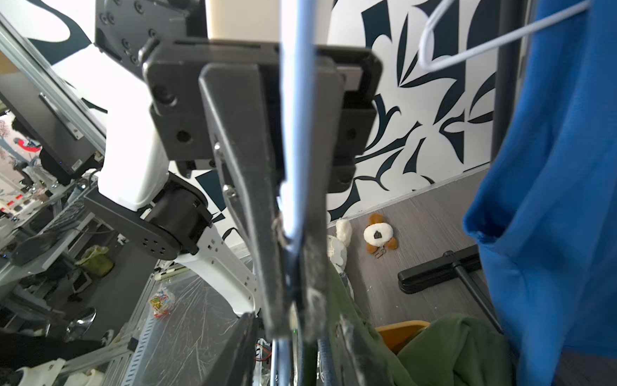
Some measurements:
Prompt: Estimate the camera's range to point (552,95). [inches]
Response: 5.3 inches

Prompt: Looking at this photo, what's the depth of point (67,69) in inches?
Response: 19.3 inches

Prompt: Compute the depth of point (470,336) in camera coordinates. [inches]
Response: 13.0 inches

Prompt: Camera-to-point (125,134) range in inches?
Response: 10.1 inches

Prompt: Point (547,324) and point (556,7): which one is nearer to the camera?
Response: point (556,7)

